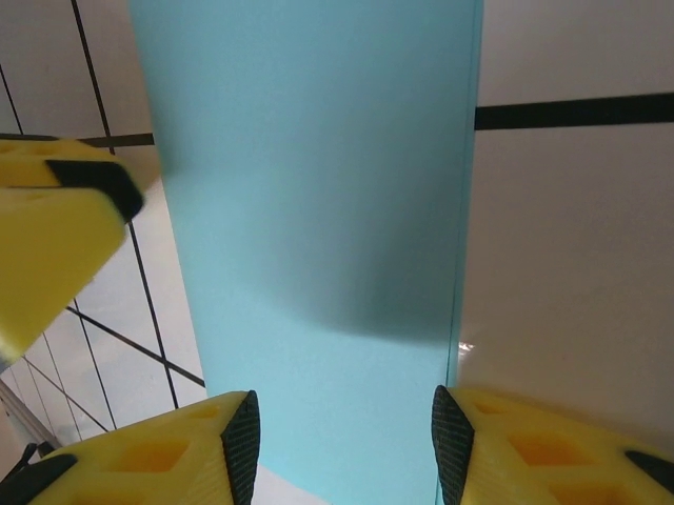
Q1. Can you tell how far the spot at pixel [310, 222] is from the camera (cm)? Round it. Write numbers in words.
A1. Eleven centimetres

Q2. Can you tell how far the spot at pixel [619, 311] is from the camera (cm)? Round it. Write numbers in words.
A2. Seven centimetres

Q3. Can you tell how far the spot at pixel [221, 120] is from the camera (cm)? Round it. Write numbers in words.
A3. Twelve centimetres

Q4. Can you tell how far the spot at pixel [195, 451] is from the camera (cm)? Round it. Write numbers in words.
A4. Seven centimetres

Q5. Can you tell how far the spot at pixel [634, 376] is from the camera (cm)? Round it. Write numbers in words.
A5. Seven centimetres

